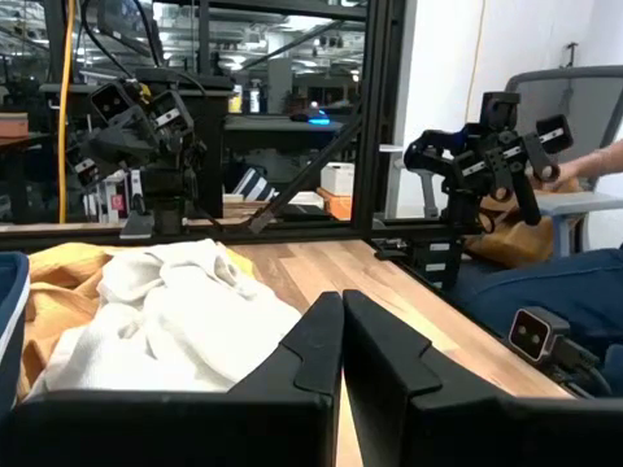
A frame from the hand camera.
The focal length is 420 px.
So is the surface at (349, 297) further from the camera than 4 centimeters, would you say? yes
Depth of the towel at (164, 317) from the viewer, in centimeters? approx. 37.8 centimeters
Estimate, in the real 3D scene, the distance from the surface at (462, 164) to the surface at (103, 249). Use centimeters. approx. 65.0 centimeters
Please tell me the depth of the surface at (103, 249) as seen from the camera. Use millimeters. approx. 538 millimeters
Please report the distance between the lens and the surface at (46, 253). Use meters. approx. 0.498 meters
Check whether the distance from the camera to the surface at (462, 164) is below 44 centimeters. no
